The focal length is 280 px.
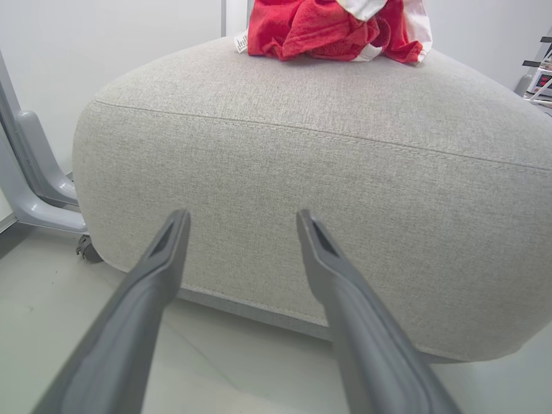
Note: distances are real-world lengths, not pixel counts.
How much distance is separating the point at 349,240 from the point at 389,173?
2.64 inches

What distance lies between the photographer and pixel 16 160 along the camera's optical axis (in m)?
0.463

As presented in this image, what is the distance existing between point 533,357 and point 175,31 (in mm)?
1188

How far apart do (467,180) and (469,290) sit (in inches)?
4.00

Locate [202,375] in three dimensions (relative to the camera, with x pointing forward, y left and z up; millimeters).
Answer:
(384, 101, -234)

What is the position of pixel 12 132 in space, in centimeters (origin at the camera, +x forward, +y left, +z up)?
(44.5, 47.1, 13.3)

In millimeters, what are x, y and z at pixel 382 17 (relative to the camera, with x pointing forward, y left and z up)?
(330, -127, 225)

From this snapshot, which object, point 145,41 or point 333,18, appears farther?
point 145,41

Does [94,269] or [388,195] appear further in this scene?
[94,269]

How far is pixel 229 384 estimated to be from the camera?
380 millimetres

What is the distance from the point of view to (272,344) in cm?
43.1

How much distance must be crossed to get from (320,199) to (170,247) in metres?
0.175

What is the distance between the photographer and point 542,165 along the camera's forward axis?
22.6 centimetres

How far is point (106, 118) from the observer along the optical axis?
0.270 metres

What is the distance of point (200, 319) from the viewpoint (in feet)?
1.468

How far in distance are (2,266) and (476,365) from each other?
2.673 ft

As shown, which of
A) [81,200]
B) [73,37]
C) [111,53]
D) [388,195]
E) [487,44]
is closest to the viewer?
[388,195]

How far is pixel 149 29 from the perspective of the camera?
755mm

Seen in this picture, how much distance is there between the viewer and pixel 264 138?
0.795 ft

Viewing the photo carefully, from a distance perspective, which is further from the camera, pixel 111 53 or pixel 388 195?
pixel 111 53

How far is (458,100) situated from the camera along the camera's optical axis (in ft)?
0.873

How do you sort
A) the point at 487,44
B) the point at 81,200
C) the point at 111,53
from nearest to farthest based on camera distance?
the point at 81,200 → the point at 111,53 → the point at 487,44

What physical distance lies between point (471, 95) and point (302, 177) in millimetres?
192
